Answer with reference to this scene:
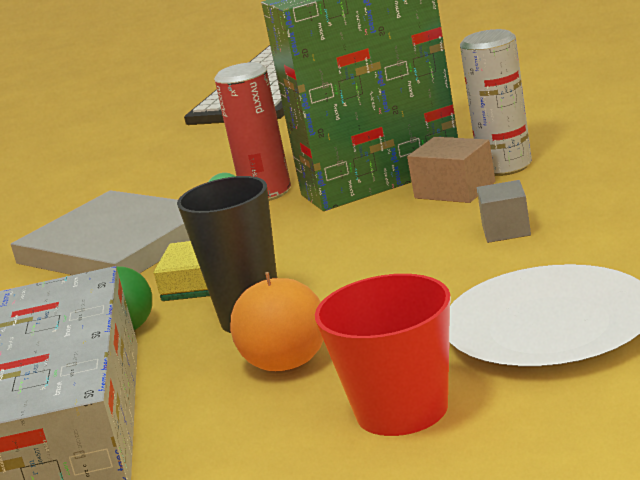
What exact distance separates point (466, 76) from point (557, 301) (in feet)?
1.044

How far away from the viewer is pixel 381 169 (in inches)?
49.78

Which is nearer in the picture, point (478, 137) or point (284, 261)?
point (284, 261)

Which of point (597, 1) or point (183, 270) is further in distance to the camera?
point (597, 1)

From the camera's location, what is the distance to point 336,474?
0.835 m

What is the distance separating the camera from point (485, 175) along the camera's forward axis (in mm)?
1224

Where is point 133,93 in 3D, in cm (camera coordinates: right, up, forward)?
(-25.9, 20.3, 178.8)

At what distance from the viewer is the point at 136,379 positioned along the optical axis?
1.007 metres

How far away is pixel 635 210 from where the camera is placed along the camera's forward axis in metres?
1.122

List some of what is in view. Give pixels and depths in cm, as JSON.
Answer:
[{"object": "plate", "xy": [547, 315], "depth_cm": 96.9}, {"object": "box", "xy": [105, 235], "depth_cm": 124.2}]

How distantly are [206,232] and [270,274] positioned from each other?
0.222 ft

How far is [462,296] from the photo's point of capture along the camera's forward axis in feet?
3.284

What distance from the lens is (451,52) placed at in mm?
1680

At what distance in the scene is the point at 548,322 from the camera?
3.147 ft

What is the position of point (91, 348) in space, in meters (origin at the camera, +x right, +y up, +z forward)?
(-0.160, -0.076, 0.903)

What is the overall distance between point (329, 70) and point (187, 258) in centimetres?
23.0

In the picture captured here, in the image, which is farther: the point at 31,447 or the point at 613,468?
the point at 31,447

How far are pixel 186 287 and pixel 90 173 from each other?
423mm
